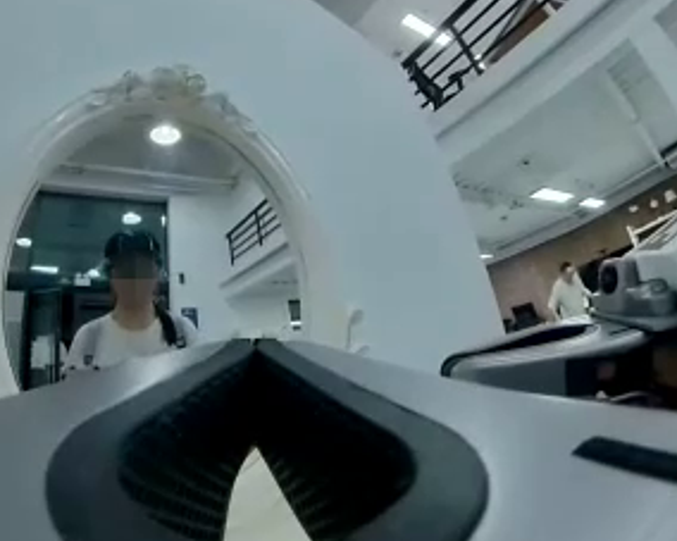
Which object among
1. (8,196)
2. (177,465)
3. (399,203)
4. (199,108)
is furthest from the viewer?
(399,203)

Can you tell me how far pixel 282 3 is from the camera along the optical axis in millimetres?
885

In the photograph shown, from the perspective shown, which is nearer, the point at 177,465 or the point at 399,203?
the point at 177,465

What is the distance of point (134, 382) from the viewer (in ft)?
0.264

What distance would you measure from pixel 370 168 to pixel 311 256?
0.328 metres

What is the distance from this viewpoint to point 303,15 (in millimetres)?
934

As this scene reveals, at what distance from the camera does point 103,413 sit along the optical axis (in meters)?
0.067

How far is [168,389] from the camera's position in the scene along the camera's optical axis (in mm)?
81

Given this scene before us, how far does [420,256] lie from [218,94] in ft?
1.870

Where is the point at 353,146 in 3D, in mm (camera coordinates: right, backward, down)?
(44, -825, -287)

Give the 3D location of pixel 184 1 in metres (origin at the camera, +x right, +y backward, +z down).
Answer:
(-0.344, -0.629, -0.626)

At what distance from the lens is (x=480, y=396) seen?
0.283 feet

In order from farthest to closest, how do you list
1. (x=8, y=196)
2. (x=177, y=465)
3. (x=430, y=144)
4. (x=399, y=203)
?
(x=430, y=144) → (x=399, y=203) → (x=8, y=196) → (x=177, y=465)

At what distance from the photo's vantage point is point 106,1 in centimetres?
49.2

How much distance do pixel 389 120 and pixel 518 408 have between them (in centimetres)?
104.1

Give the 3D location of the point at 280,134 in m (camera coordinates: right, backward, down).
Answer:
(-0.110, -0.673, -0.267)

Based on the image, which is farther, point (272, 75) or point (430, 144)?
point (430, 144)

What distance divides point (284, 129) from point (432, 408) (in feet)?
2.270

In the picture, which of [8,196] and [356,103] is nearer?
[8,196]

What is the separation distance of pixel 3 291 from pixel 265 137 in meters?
0.485

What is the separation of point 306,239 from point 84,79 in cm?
47.8

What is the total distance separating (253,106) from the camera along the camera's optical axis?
0.654 meters

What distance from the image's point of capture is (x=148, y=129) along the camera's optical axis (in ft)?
1.665
